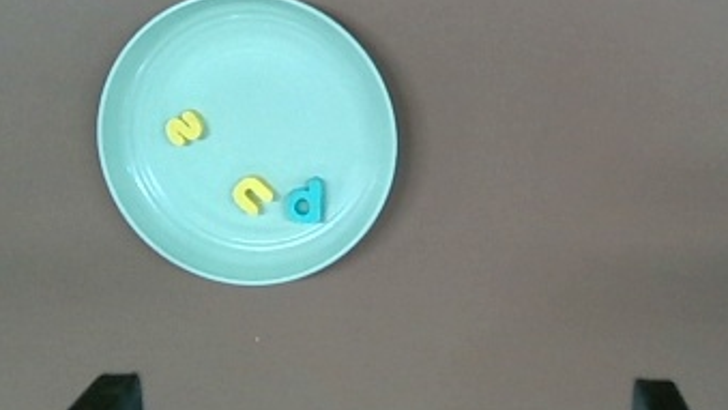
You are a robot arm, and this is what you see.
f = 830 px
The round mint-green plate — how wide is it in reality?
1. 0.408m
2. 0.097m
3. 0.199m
3. 0.199m
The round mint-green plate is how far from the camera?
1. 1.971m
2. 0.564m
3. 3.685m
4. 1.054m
2. 0.564m
